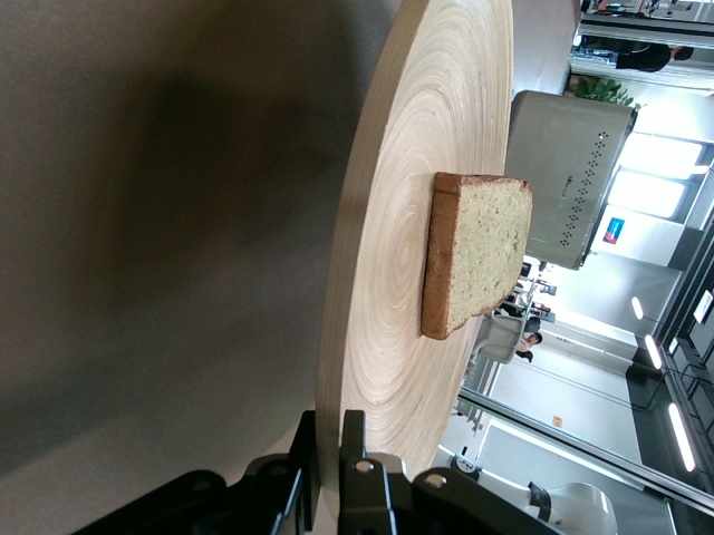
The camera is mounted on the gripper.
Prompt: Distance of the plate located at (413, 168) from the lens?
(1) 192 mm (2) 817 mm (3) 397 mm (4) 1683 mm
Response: 1

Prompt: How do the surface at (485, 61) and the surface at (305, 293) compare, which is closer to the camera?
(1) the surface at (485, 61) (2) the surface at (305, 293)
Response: 1

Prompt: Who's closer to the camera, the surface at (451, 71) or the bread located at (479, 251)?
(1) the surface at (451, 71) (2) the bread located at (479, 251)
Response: 1

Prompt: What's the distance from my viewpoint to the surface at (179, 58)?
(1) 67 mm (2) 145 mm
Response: 2

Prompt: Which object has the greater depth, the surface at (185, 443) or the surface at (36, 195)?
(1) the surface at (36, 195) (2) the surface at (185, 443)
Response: 2

